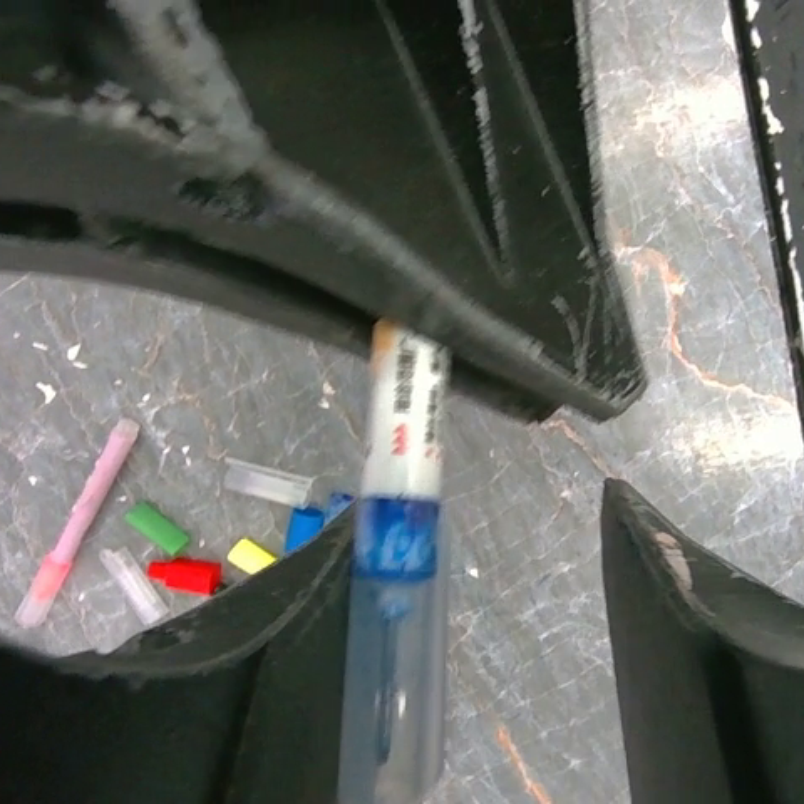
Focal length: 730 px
[request] left or right of the jaws: the pink pen at x=56, y=565
[reply] Left
[request] Sideways adjustment for the blue pen at x=396, y=682?
[reply] Left by 1.4 cm
[request] How far does the blue pen at x=396, y=682 lie from the point of view of this shot?
[reply] 9.9 cm
[request] How much does the wrist need to advance for the fingertips to be even with the pink pen at x=56, y=565?
[reply] 8.4 cm
